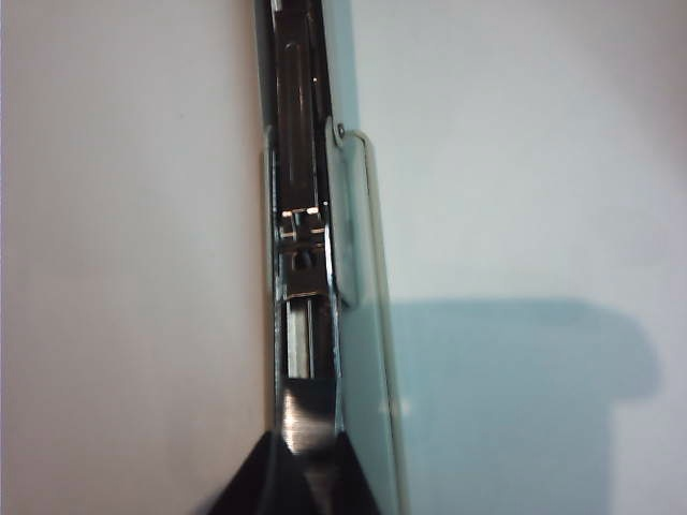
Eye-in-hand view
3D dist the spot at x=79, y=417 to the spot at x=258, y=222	8 cm
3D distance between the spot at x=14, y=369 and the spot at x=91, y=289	4 cm
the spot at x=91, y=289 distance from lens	16 cm
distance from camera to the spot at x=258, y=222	16 cm
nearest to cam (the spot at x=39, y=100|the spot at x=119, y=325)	the spot at x=119, y=325
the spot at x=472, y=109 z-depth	16 cm
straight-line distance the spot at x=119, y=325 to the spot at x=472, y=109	14 cm
